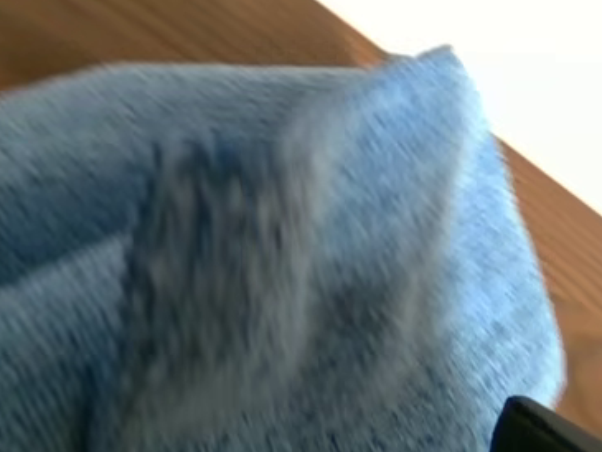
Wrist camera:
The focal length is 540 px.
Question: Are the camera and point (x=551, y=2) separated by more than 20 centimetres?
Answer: Yes.

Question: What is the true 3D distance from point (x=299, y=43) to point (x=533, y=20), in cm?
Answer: 12.0 centimetres.

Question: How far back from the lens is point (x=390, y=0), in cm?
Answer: 26.7 centimetres.

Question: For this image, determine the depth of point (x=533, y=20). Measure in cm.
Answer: 26.9 centimetres.

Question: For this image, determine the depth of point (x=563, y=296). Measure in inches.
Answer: 12.7 inches.

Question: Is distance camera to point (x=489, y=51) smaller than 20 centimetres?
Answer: No.

